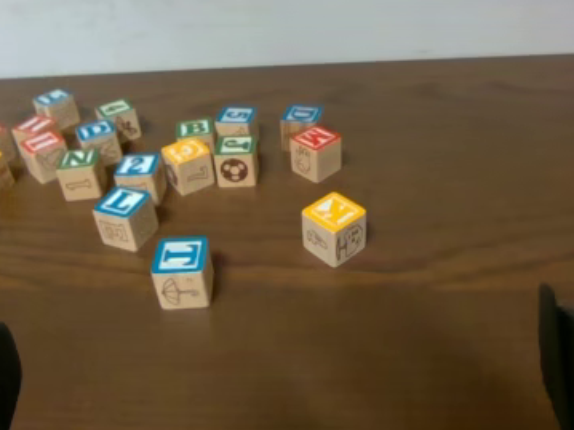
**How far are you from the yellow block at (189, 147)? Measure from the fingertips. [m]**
approximately 0.324 m

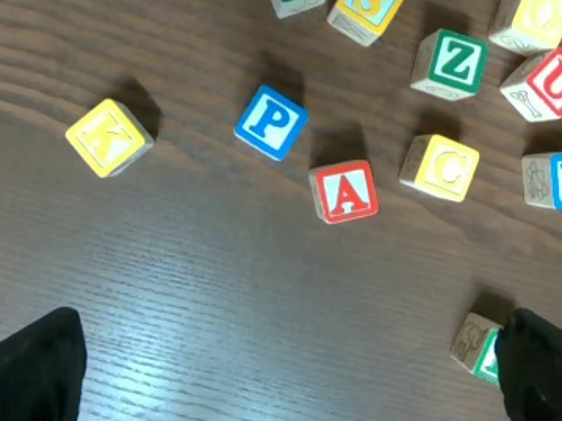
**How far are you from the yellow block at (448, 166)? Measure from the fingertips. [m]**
approximately 0.204 m

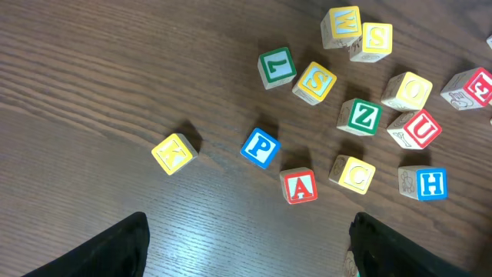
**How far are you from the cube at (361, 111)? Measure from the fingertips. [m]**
approximately 0.197 m

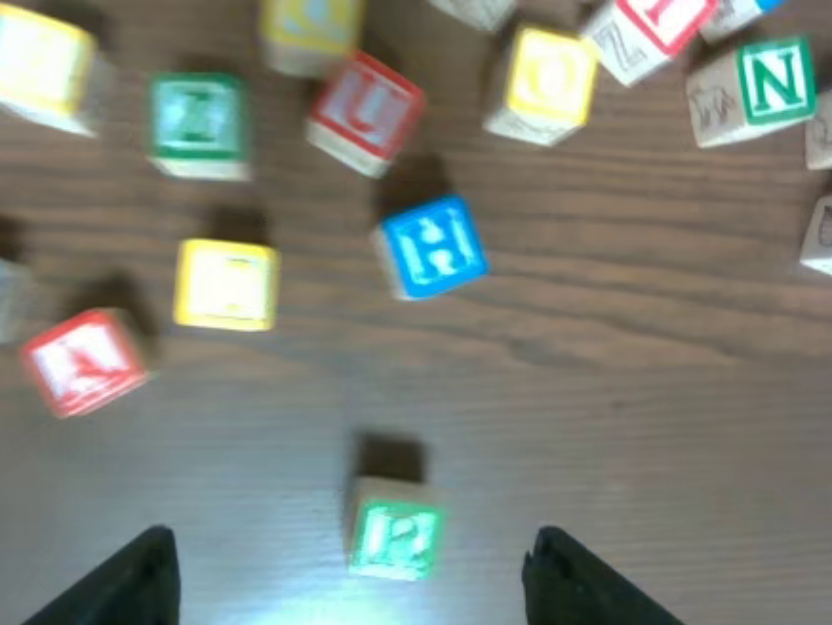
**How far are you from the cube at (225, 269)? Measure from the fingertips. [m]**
approximately 0.143 m

